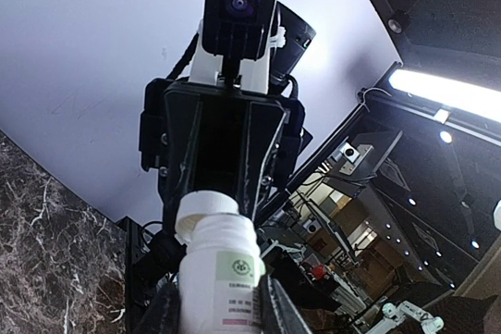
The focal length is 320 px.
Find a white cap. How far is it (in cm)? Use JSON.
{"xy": [199, 204], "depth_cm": 11.6}
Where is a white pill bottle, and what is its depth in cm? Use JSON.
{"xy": [222, 267], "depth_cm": 8.7}
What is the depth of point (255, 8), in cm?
15.0
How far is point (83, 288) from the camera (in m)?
0.471
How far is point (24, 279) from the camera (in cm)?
37.9
